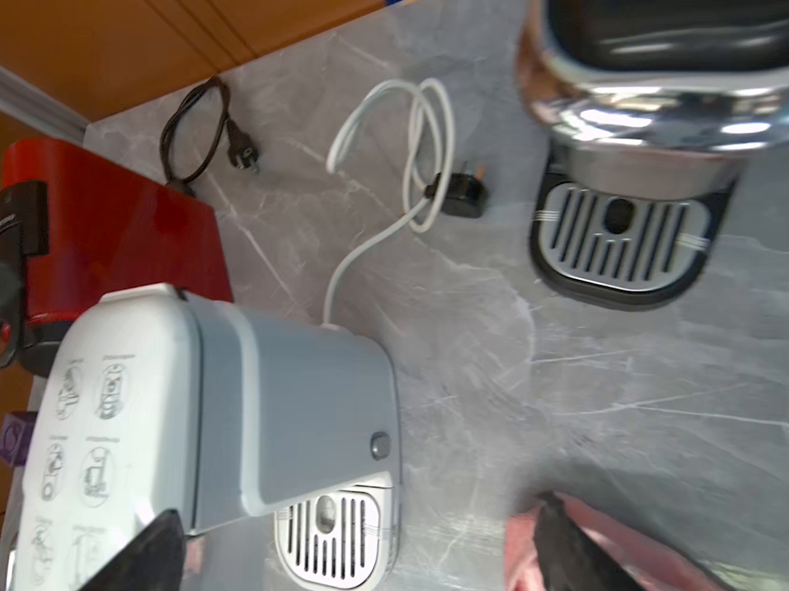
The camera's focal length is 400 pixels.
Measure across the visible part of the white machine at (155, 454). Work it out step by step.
Physical size ~ 25.2 cm
Edges: (24, 474), (397, 419)
Apparent size = sqrt((397 - 24)**2 + (474 - 419)**2) = 377 px
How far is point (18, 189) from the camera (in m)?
0.341
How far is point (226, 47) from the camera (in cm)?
56.8
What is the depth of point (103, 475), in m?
0.169
